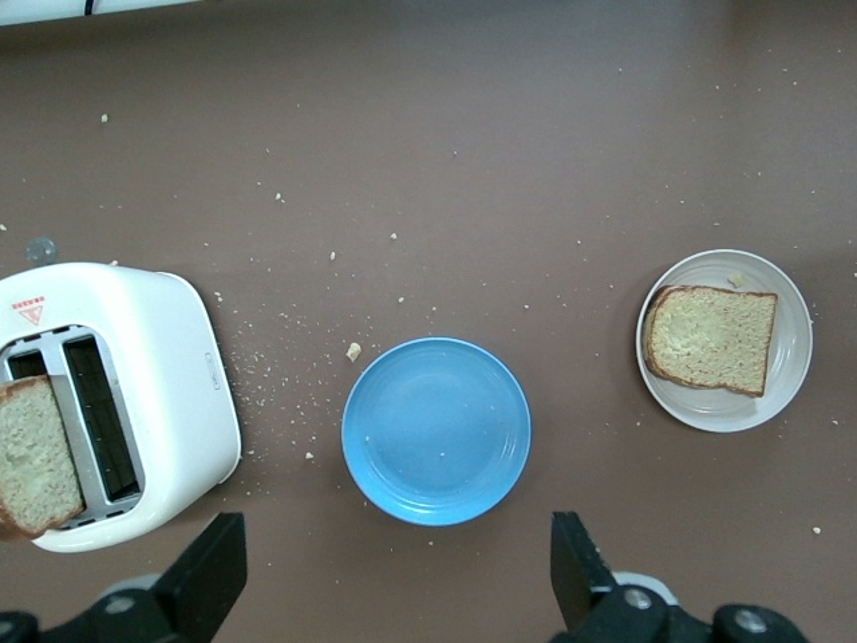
Would the toaster have to move leftward in the picture to reach its centre?

No

Should a rope on the toaster be pulled rightwards to centre it in the frame?

Yes

